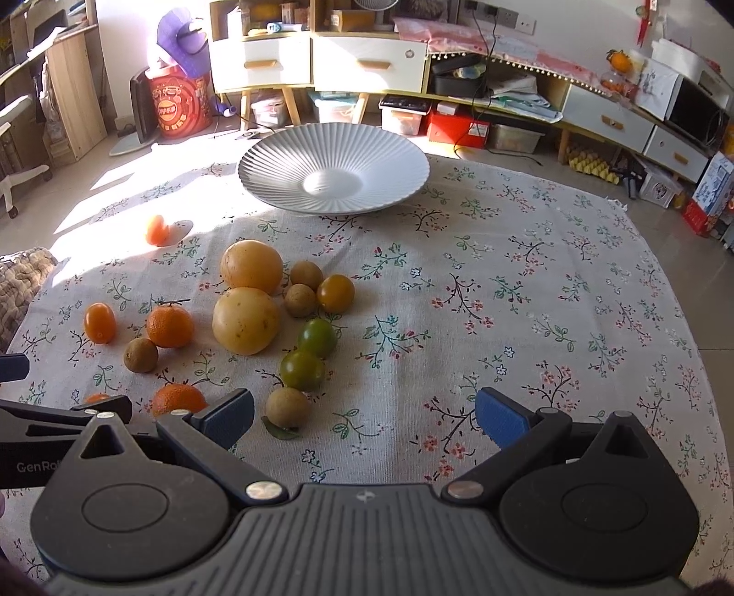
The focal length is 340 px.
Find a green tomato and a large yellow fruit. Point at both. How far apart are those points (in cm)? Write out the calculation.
Green tomato: at (317, 338), depth ≈ 22.4 cm
Large yellow fruit: at (246, 321), depth ≈ 21.4 cm
Gap in the image plane ≈ 4.7 cm
Depth gap = 22.4 - 21.4 = 1.0 cm
Total distance = sqrt(gap in the image plane^2 + depth gap^2) = sqrt(4.7^2 + 1.0^2) = 4.8 cm
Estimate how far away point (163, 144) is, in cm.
109.7
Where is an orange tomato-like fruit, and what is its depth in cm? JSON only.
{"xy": [100, 325], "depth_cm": 21.4}
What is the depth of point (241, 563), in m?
0.037
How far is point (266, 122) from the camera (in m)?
1.122
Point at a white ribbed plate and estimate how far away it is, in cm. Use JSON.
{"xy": [330, 168], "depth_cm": 37.8}
